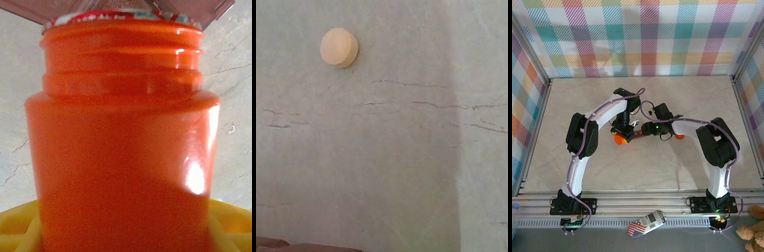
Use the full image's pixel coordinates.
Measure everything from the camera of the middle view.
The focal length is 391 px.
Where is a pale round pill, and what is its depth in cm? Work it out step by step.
Location: (339, 48)
Edges: (339, 28), (339, 67)
Apparent size = 67 - 28 = 39 px
Real size ≈ 1.2 cm
Depth = focal length * real size / apparent size = 391 * 1.2 / 39 = 12.0 cm
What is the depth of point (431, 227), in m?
0.107
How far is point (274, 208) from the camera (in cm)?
12.9
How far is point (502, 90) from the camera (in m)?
0.100
